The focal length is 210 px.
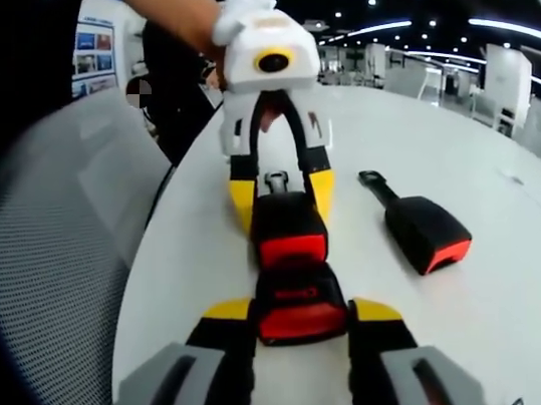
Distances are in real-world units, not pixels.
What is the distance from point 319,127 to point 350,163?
127mm

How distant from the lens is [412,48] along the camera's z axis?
3690 millimetres

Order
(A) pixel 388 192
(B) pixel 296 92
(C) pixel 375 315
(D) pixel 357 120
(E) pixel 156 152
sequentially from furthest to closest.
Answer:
(D) pixel 357 120 → (E) pixel 156 152 → (A) pixel 388 192 → (B) pixel 296 92 → (C) pixel 375 315

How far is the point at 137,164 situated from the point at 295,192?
23.7 centimetres

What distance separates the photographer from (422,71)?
94.8 cm

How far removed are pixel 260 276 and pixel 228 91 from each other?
0.144 metres

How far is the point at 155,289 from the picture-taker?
0.144 meters

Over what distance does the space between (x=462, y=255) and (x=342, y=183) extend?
0.155m

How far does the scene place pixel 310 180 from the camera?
172mm

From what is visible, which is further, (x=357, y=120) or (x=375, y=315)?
(x=357, y=120)

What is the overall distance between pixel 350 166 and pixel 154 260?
0.260 meters

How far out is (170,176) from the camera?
319mm

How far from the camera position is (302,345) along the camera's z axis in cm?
10.1

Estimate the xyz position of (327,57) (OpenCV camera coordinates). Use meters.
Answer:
(1.530, -4.271, 4.974)

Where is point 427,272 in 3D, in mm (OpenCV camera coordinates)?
(108, 49, 113)

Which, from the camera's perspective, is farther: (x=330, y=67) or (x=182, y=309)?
(x=330, y=67)

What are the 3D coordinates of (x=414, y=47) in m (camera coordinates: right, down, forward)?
(3.774, -4.410, 3.639)

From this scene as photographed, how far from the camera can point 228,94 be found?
0.522ft

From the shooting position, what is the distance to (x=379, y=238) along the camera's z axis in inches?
6.31

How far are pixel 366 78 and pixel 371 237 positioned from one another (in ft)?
19.144

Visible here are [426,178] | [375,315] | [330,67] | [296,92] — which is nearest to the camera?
[375,315]

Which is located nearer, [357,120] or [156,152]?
[156,152]

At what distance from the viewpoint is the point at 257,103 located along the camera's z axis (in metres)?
0.169
